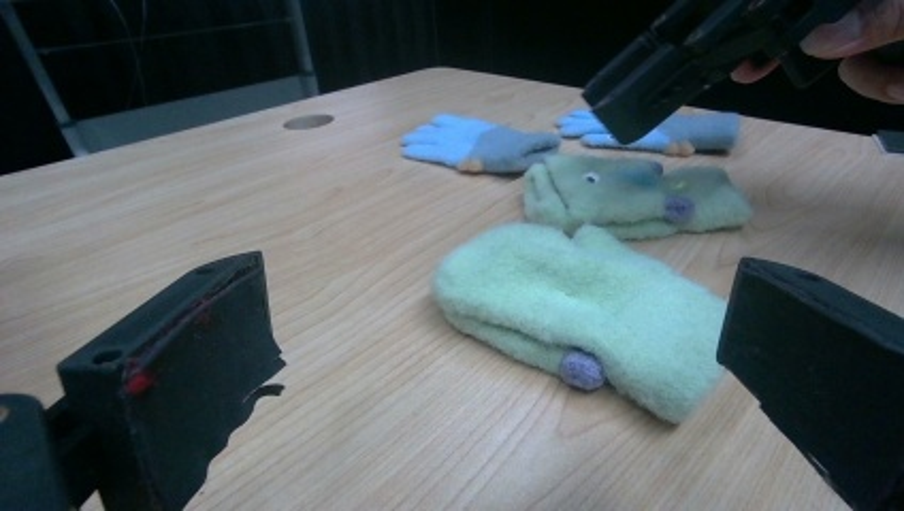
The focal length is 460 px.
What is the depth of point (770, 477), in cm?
13.3
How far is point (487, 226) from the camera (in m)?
0.265
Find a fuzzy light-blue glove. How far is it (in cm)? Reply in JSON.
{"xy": [470, 143], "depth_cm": 35.0}
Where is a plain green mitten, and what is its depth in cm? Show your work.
Location: (551, 294)
Edge pixels: (461, 245), (719, 374)
Apparent size = sqrt((719 - 461)^2 + (374 - 245)^2) = 288 px
True size ≈ 10.4 cm
Distance = focal length * true size / apparent size = 460 * 10.4 / 288 = 16.6 cm
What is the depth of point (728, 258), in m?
0.226
